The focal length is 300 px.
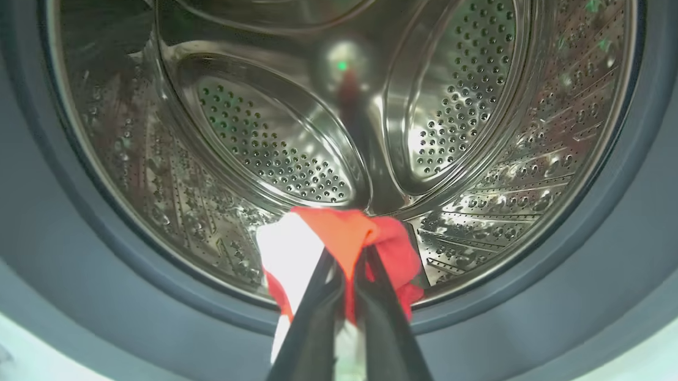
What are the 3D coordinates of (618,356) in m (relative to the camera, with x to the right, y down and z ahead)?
(0.129, 0.077, 0.128)

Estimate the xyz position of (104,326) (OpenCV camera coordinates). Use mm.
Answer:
(-137, 80, 173)

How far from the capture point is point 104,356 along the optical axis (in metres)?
0.166

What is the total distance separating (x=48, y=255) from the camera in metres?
0.156

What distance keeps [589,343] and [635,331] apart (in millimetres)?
26

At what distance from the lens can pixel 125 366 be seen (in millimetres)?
173

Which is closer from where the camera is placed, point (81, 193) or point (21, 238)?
point (21, 238)

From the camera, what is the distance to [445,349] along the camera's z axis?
0.680ft

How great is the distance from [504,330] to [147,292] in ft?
0.797

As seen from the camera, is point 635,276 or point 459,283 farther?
point 459,283

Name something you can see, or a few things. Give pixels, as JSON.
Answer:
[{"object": "grey seal", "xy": [142, 299]}, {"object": "steel drum", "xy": [264, 140]}]

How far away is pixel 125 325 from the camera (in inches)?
7.28

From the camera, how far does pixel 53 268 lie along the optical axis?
157mm

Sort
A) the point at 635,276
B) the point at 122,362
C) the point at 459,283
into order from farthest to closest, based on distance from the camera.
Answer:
the point at 459,283
the point at 122,362
the point at 635,276

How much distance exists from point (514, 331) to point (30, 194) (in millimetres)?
280

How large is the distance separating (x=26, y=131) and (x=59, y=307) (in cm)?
9.2

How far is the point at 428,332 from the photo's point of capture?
22.5cm

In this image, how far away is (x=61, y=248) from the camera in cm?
16.4
